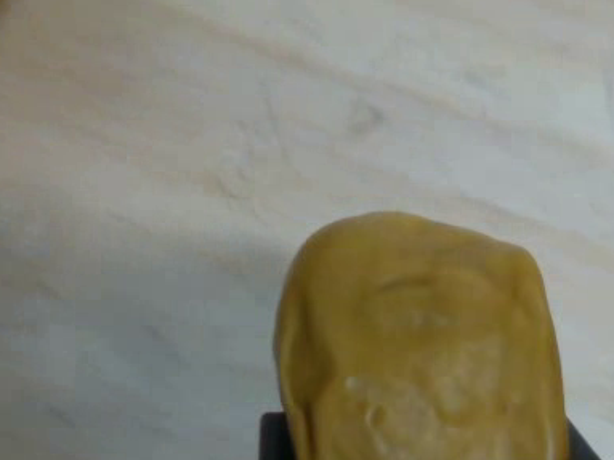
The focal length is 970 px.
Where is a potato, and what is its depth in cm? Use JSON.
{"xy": [424, 407], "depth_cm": 15.6}
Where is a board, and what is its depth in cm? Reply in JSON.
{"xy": [223, 254], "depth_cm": 27.7}
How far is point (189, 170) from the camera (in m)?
0.28
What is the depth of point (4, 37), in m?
0.28
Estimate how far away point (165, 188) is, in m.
0.28
